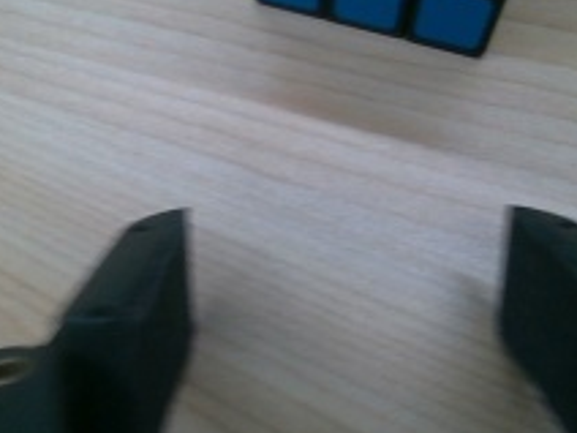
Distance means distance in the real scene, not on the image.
Any idea how far pixel x=91, y=194 is from pixel x=287, y=251? Reply in plain English.
Answer: The direct distance between pixel x=91, y=194 and pixel x=287, y=251 works out to 42 mm.
Any idea how far pixel x=485, y=55 is from pixel x=137, y=104? Reply in plain English.
Answer: The direct distance between pixel x=485, y=55 and pixel x=137, y=104 works out to 80 mm.
Any idea how far pixel x=327, y=287 is from pixel x=368, y=290? Reply in plain English.
Answer: The direct distance between pixel x=327, y=287 and pixel x=368, y=290 works out to 8 mm.
